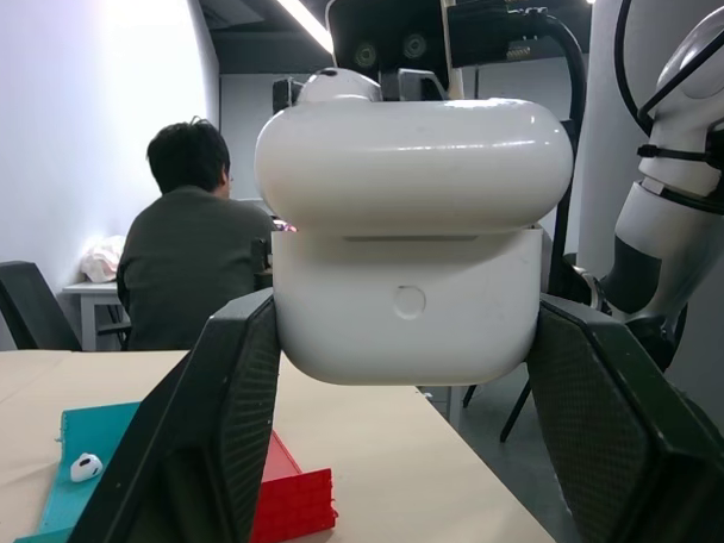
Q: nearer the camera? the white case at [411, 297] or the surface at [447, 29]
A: the white case at [411, 297]
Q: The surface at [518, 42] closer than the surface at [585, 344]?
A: no
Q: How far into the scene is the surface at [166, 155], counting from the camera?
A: 43.2 in
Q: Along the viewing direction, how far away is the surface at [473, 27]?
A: 6.7 in
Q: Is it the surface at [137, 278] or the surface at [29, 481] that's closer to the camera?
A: the surface at [29, 481]
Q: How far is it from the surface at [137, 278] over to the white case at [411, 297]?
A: 42.9 in
